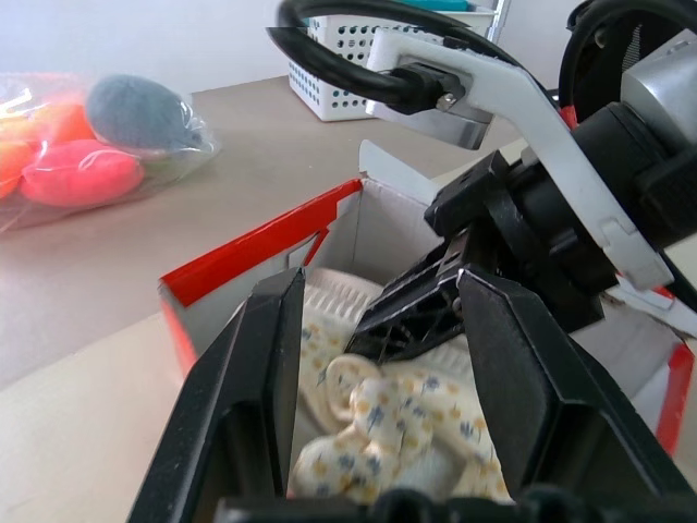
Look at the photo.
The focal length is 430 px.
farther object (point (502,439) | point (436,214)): point (436,214)
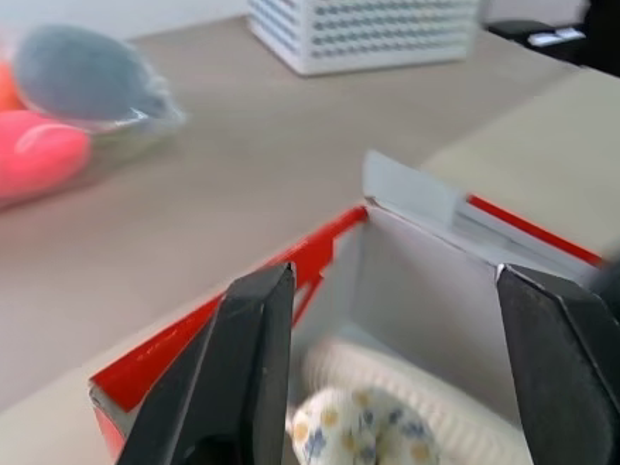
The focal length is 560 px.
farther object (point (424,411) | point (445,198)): point (445,198)
